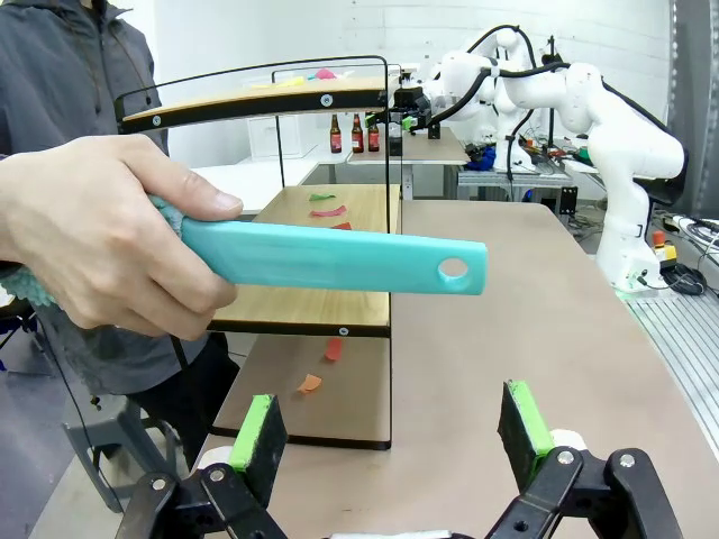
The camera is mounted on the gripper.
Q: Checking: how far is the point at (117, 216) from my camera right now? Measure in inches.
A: It's roughly 5.8 inches from the lens.
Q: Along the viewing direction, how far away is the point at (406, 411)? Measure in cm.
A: It's roughly 44.8 centimeters from the lens.
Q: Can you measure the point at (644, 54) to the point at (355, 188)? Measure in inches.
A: It's about 131.3 inches.
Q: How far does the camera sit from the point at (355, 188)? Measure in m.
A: Looks like 0.652 meters.
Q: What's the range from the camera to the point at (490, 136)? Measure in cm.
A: Looks like 238.6 centimeters.
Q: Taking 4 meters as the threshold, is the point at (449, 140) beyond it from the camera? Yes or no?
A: no
